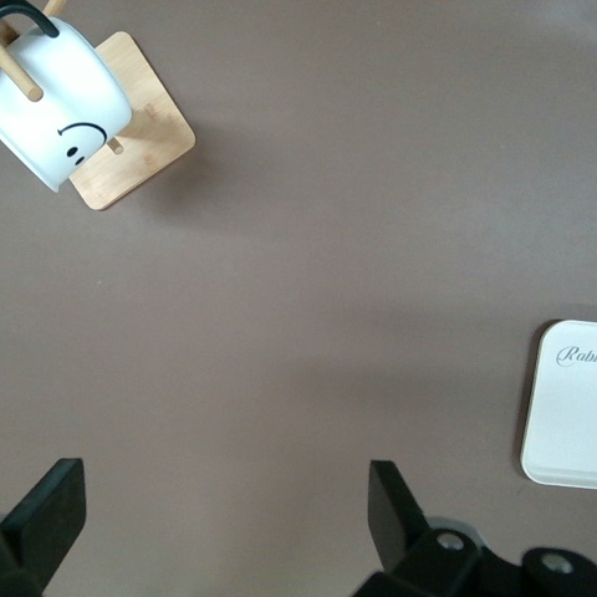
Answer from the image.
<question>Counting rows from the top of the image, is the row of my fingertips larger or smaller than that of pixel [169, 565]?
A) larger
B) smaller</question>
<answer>B</answer>
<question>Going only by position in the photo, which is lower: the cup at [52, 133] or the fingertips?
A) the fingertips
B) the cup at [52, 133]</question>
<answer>A</answer>
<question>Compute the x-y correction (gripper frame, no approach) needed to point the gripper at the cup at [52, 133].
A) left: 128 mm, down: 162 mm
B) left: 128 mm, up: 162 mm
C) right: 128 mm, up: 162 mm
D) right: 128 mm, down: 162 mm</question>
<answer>B</answer>
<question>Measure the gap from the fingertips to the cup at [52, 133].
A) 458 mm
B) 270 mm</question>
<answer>B</answer>
